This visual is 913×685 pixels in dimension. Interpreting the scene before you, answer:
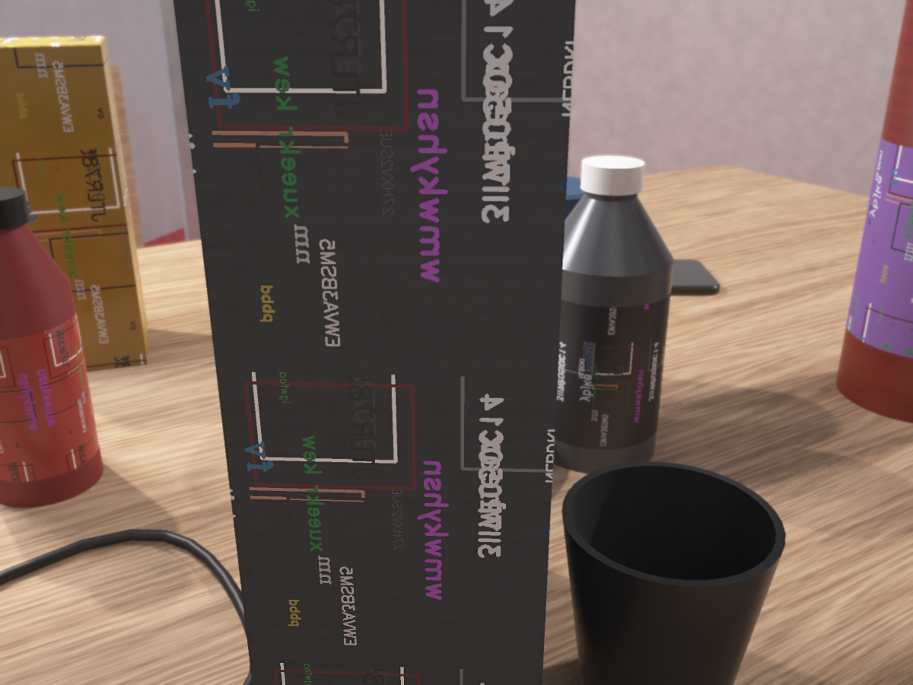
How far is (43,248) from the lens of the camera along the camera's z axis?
16.33 inches

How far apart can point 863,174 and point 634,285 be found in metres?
3.729

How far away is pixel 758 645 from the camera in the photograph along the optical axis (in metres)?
0.344

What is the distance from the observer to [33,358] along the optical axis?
407mm

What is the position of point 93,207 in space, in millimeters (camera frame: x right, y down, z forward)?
(-223, -83, 542)

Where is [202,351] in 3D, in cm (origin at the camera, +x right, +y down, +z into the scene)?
(-17.6, 0.6, 61.0)

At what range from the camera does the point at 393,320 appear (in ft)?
0.480

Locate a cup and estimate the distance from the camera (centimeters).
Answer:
(666, 543), 32.9 centimeters

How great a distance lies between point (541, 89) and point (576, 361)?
12.46 inches

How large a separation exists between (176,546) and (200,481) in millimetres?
57

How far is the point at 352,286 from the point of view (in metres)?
0.144

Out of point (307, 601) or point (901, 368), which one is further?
point (901, 368)

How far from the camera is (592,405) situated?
446mm

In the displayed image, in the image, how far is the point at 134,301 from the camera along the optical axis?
57.0cm

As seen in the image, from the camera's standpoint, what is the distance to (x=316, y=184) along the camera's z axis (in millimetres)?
138

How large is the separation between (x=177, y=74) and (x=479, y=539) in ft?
5.976

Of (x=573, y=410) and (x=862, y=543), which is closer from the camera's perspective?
(x=862, y=543)

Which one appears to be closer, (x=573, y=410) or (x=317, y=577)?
(x=317, y=577)
